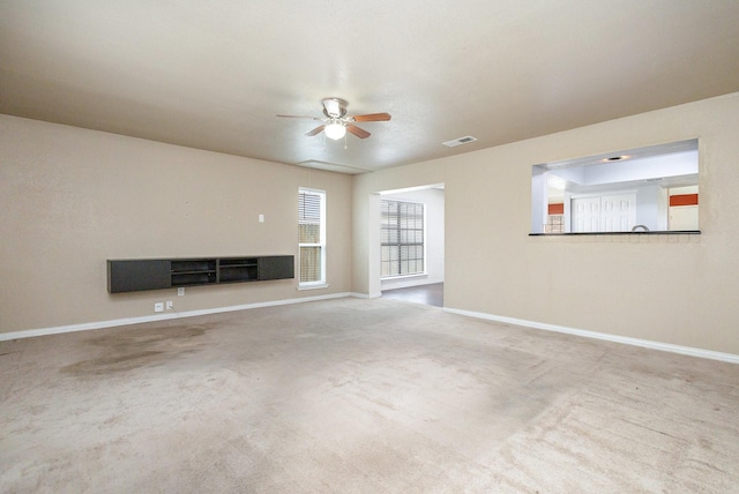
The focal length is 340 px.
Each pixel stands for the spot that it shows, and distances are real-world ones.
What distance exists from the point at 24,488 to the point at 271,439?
3.66 feet

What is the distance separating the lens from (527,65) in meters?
2.78

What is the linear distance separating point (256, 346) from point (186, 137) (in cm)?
310

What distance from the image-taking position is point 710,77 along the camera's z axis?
301cm

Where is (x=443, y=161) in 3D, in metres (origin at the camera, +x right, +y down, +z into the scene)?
(1.27, -1.47, 5.85)

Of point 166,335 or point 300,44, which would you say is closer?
point 300,44

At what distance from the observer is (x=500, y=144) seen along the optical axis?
5.05 m

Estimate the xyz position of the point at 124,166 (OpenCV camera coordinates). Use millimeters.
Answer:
(-3394, -1110, 4738)

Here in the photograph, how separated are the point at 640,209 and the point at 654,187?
0.43 m

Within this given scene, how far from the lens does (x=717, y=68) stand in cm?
285

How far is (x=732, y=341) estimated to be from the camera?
3.34 meters

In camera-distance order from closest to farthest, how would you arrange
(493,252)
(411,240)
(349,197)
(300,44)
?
(300,44) → (493,252) → (349,197) → (411,240)

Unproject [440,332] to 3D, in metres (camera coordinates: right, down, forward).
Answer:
(0.91, 1.10, 4.39)

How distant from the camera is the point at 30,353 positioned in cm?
352

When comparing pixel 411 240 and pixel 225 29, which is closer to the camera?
pixel 225 29

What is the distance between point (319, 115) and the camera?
152 inches

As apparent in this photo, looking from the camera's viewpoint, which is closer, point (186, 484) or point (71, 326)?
point (186, 484)

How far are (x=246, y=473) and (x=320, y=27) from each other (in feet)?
8.82

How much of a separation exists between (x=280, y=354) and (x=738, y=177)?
485 centimetres

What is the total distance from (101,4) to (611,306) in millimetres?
5398

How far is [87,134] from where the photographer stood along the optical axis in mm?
4469

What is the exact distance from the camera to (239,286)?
588 cm

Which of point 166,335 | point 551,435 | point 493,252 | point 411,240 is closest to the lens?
point 551,435
